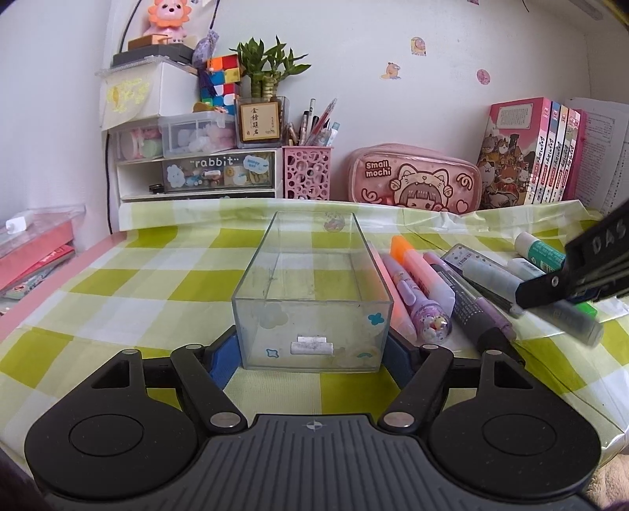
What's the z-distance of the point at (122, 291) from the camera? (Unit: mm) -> 210 mm
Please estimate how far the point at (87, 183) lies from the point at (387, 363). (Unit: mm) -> 606 mm
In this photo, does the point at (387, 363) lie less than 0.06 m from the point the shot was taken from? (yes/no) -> No
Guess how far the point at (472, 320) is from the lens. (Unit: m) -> 0.16 m
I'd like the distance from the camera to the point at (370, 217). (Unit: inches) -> 14 in
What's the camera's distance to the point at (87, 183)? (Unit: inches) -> 17 in
